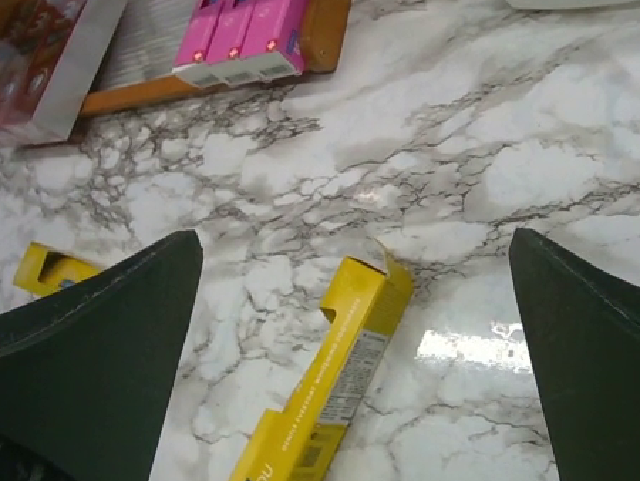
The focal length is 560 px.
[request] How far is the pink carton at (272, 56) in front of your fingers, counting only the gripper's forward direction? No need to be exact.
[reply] 25 cm
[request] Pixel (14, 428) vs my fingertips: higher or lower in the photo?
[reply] lower
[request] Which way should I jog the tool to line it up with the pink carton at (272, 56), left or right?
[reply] left
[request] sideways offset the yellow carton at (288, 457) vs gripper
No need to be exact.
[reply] left 4 cm
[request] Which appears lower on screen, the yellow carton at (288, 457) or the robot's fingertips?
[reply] the yellow carton at (288, 457)
